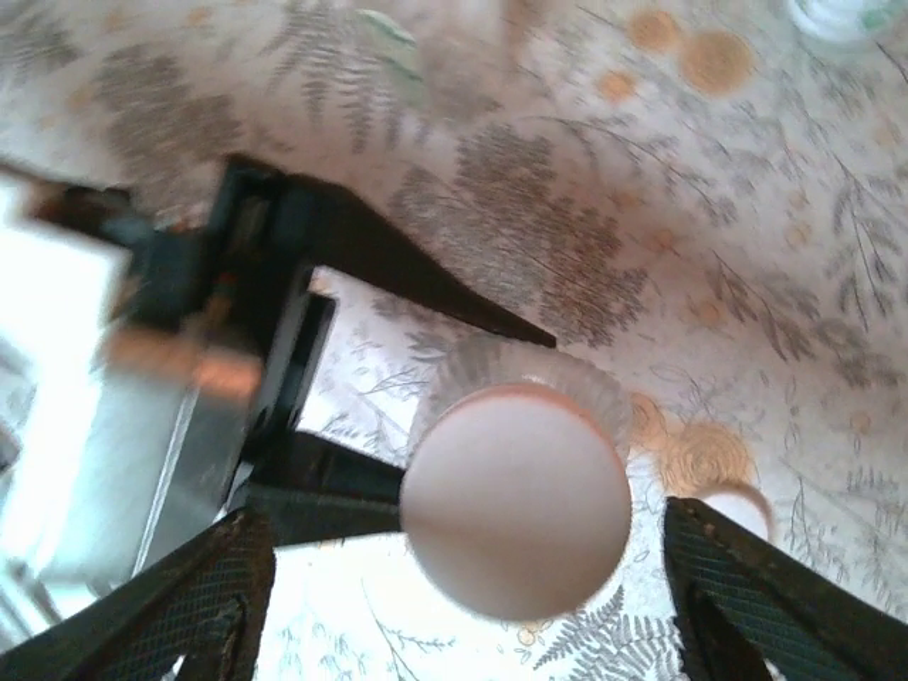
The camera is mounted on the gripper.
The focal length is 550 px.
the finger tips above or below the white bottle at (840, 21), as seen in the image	below
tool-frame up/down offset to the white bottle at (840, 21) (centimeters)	9.3 up
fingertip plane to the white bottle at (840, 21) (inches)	9.8
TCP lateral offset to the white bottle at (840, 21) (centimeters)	19.1 to the right
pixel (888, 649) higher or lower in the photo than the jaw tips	lower
